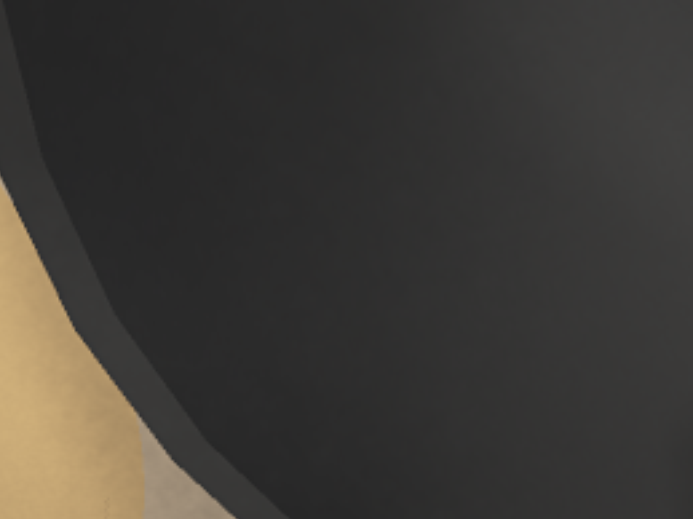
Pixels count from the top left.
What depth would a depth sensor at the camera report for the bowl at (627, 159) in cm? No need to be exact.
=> 14
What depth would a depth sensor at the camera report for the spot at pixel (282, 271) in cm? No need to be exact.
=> 12
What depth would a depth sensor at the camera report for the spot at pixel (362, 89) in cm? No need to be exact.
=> 12
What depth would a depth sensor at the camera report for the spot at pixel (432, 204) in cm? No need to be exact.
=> 13
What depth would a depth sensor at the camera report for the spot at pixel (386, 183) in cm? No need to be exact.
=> 13
